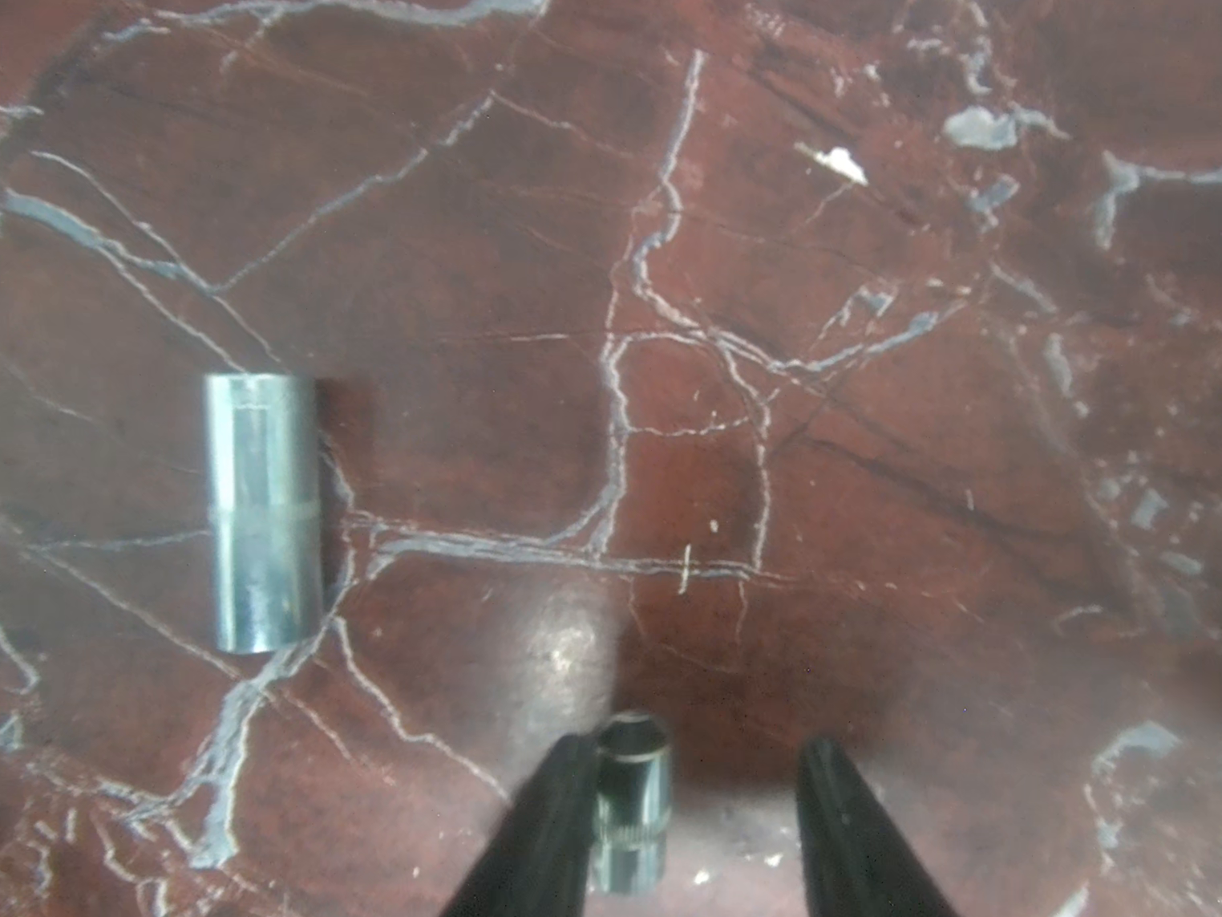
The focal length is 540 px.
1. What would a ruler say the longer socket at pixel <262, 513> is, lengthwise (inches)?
Looks like 1.9 inches.
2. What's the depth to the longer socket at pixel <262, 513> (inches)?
Close to 3.9 inches.
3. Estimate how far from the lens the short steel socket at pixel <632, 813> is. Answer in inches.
I'd estimate 4.1 inches.
